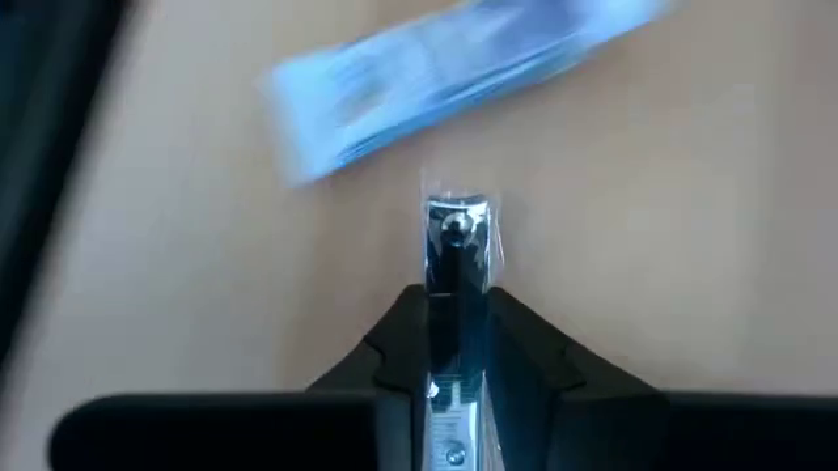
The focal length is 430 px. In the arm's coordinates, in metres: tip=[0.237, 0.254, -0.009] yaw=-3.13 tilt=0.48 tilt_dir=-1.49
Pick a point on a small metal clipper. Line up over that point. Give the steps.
Small metal clipper: at (457, 249)
Where the gripper would land: (458, 305)
Offset right in the picture ≈ -0.001 m
Offset up in the picture ≈ 0.013 m
Picture right, in the arm's axes = (cos(yaw), sin(yaw)) = (cos(-3.13), sin(-3.13)) = (-1.000, -0.012)
Picture up, in the arm's axes = (-sin(yaw), cos(yaw)) = (0.012, -1.000)
Move = offset right × picture right + offset up × picture up = -0.001 × (-1.000, -0.012) + 0.013 × (0.012, -1.000) = (0.001, -0.013) m
Target = tip + move = (0.237, 0.254) + (0.001, -0.013) = (0.238, 0.241) m
Distance to move = √(0.001² + (-0.013)²) = 0.013 m
Lined up to begin with (within 0.02 m)? 0.013 < 0.02, so yes
